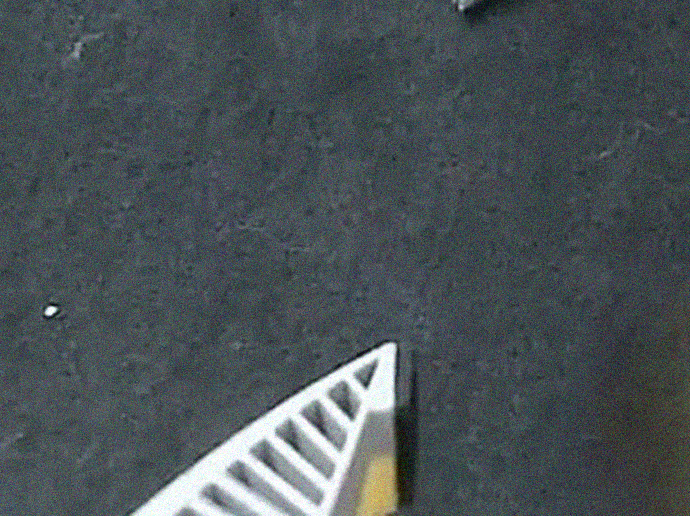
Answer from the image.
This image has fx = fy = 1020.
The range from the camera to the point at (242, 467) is 10.8 centimetres.
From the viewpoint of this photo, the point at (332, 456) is 10.9 centimetres away.
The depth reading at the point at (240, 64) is 18.3 centimetres.
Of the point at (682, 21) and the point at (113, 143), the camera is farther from the point at (113, 143).
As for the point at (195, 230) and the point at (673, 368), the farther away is the point at (195, 230).
